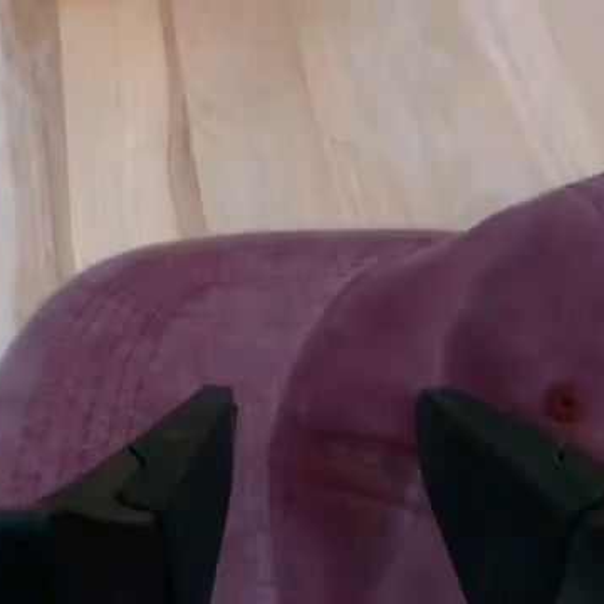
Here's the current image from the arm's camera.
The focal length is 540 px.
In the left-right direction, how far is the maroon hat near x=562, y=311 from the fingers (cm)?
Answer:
5.2cm to the right
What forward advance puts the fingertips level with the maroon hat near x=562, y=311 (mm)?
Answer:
13mm
